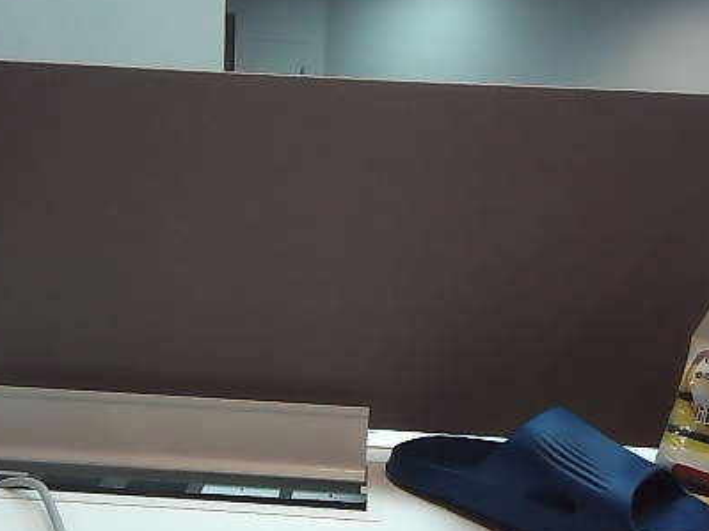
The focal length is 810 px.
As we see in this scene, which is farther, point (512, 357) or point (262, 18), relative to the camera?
point (262, 18)

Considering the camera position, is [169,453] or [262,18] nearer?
[169,453]

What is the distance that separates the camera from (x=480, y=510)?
2.069ft

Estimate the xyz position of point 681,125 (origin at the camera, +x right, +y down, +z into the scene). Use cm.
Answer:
(28.0, -12.0, 71.2)

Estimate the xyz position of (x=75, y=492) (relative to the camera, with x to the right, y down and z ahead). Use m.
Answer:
(-0.227, 0.185, 0.646)

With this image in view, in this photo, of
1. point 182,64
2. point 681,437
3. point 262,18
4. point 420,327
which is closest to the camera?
point 681,437

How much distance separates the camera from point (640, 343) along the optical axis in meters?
0.74

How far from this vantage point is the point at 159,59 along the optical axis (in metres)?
2.37

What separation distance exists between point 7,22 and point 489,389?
1.83 meters

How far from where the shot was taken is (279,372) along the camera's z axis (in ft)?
2.47

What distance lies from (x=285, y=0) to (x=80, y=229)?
233.27 inches

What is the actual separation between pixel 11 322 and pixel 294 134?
320mm

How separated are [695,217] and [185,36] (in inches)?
77.95

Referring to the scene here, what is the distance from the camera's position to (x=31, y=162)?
0.72 metres

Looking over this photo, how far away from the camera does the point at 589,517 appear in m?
0.57

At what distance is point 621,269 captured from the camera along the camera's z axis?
73.3 cm

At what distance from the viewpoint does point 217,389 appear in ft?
2.48

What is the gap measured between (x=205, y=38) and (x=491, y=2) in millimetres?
4235

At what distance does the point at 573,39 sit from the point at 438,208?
5.66m

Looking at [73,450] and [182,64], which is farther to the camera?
[182,64]

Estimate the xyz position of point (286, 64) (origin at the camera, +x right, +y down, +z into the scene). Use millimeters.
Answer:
(-530, -1569, 6380)

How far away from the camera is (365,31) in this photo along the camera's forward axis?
6388 millimetres

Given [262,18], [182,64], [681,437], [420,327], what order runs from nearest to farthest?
[681,437] → [420,327] → [182,64] → [262,18]
